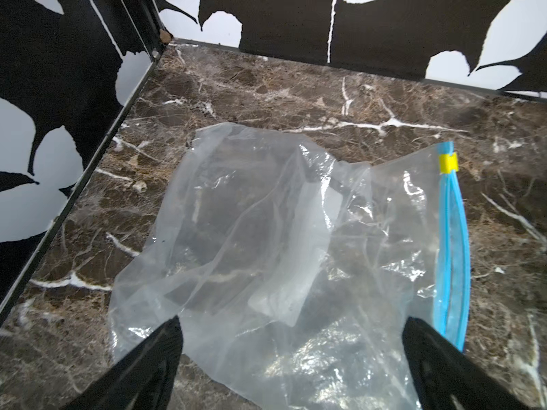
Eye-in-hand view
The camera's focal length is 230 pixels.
To line the gripper up with the bag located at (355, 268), it needs to move 6.7 cm to the right.
Looking down the gripper's axis, the fingertips are behind the bag by 11.7 cm.
